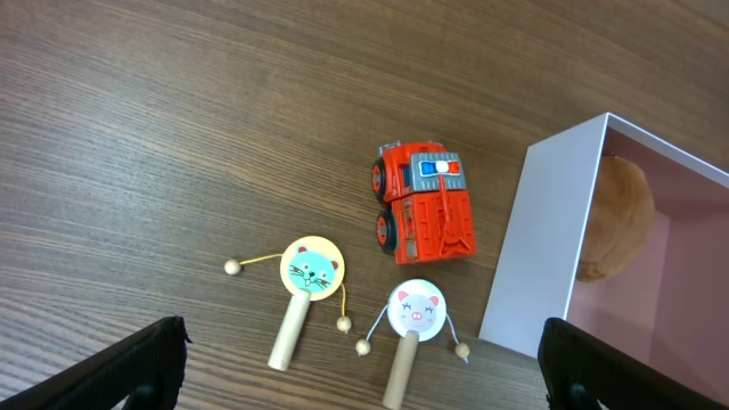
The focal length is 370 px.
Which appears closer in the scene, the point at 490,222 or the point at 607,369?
the point at 607,369

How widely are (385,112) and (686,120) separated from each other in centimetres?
36.6

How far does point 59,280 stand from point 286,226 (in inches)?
6.32

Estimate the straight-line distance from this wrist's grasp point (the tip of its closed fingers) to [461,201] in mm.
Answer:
186

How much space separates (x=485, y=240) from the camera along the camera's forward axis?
33.9 cm

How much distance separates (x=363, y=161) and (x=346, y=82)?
74 millimetres

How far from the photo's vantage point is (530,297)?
278mm

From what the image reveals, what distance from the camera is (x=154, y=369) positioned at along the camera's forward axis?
0.266ft

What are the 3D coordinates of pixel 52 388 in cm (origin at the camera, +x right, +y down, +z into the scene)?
(-5.1, 3.0, 5.9)

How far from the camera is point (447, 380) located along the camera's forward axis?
31.0cm

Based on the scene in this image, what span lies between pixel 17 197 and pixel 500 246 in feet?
1.254

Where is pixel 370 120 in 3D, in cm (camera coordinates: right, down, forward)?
(0.5, -7.6, 33.1)

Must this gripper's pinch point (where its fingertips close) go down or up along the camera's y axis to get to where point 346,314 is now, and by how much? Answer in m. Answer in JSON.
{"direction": "down", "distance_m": 0.055}

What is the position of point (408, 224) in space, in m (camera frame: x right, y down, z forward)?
(0.031, 0.014, 0.267)

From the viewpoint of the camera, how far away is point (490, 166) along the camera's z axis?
35.3cm

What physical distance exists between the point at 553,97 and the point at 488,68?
7.8cm

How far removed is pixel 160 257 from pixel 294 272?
100 millimetres

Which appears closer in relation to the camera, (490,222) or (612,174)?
(612,174)

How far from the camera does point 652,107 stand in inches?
16.35

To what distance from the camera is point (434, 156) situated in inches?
10.35

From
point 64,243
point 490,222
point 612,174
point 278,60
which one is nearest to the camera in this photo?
point 64,243

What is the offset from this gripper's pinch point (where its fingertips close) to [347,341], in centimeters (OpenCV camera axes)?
(-1.3, 7.5, 20.1)

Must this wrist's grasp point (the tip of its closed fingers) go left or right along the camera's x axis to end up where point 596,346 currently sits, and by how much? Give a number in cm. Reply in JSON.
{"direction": "right", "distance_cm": 4.8}

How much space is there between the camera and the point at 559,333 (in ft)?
0.284

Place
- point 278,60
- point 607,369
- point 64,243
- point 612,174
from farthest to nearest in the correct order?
point 278,60 > point 612,174 > point 64,243 > point 607,369

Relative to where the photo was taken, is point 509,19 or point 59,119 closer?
point 59,119

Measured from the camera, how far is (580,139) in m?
0.292
